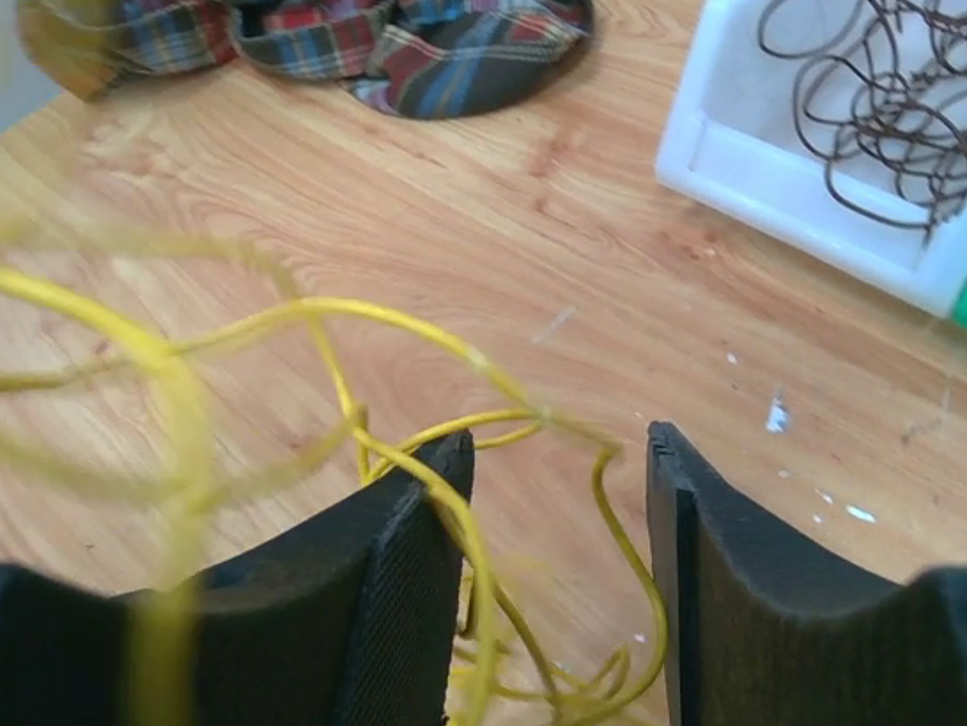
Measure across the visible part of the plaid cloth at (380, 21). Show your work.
Real size ≈ 30.2 cm
Edges: (20, 21), (592, 21)
Size in pixels = 592 - 20 = 572 px
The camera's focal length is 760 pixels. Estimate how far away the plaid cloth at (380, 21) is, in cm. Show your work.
Depth = focal length * real size / size in pixels = 760 * 30.2 / 572 = 40.1 cm
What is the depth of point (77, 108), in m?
0.46
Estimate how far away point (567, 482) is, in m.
0.26
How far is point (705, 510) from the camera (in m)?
0.10
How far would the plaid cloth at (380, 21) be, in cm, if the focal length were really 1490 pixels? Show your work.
Depth = focal length * real size / size in pixels = 1490 * 30.2 / 572 = 78.7 cm
